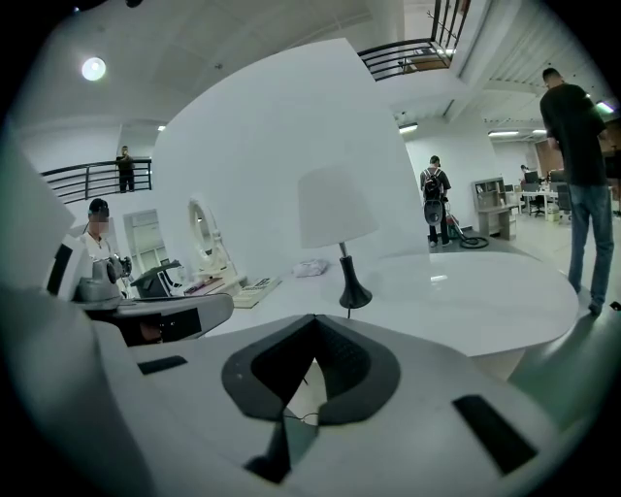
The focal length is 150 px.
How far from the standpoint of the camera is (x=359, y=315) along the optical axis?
1.083 feet

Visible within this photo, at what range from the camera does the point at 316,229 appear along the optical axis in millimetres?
313

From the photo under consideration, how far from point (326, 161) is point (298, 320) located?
697 mm

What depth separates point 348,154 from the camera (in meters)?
0.582

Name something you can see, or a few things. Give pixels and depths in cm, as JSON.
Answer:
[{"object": "lamp", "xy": [337, 207], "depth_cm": 29.0}]

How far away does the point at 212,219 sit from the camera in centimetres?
113.7

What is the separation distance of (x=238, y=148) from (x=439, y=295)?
1247mm

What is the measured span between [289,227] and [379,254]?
1.600 ft

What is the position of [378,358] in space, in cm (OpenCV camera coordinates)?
(2.9, 5.0, 5.3)

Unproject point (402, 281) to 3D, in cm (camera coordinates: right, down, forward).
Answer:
(27.2, 11.1, 40.9)

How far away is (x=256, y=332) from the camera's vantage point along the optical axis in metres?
0.079

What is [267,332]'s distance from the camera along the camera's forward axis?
3.13 inches

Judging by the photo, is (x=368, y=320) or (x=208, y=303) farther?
(x=368, y=320)

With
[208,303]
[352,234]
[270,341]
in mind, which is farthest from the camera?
[352,234]

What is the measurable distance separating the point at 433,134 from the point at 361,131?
316.4 centimetres

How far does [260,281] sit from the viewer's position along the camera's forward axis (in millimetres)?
750

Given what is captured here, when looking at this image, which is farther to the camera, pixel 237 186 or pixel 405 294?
pixel 237 186

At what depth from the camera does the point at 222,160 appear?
0.906 metres
